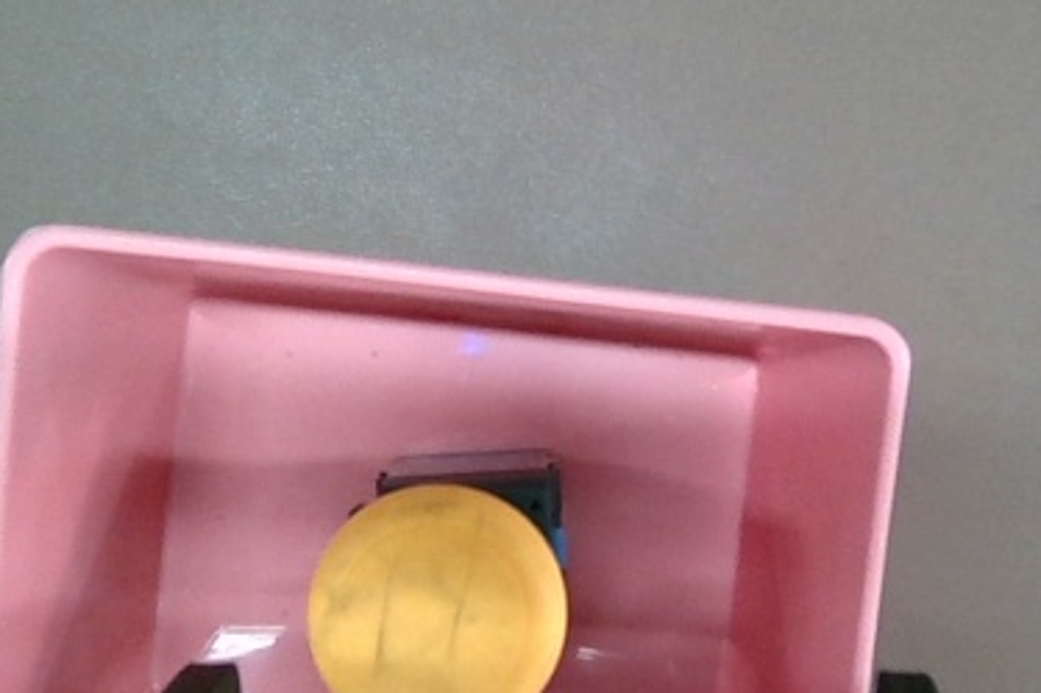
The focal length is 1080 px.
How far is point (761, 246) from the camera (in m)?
0.248
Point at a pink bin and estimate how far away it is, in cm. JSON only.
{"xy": [201, 399], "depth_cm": 23.1}
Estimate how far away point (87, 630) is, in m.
0.196
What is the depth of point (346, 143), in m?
0.235
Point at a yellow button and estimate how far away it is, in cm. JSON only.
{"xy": [438, 588], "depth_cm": 15.8}
